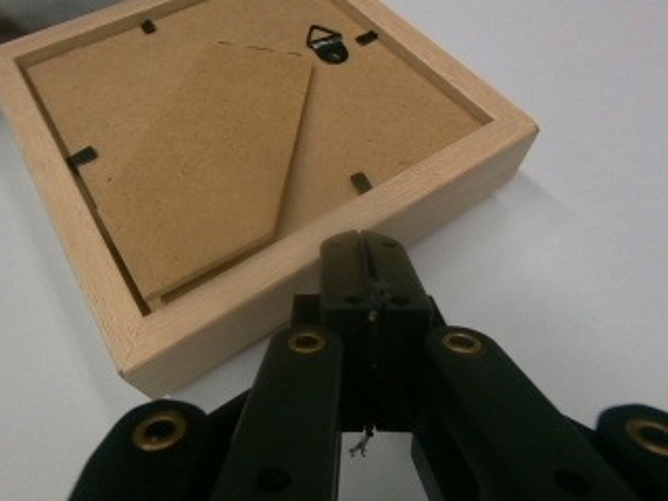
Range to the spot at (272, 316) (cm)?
9.8 cm
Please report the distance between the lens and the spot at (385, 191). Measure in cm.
10.1 cm
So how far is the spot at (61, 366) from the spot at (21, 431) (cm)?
1.7 cm
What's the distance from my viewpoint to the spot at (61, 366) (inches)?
4.6 in
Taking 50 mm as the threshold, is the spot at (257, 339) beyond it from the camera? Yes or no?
Yes
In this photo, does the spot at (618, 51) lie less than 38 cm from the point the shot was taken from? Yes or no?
Yes
